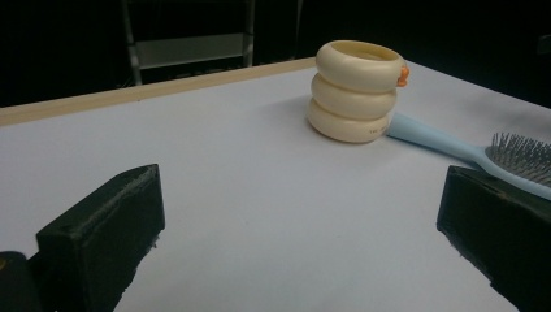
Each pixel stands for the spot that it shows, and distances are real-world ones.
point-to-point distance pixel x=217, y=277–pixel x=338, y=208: 11.9 centimeters
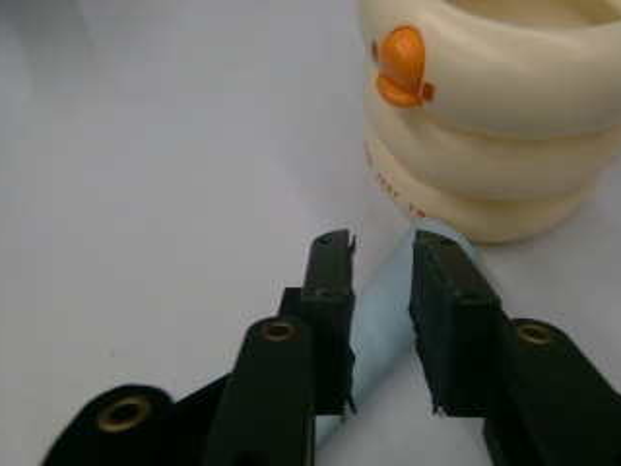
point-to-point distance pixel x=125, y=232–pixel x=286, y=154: 8.8 centimeters
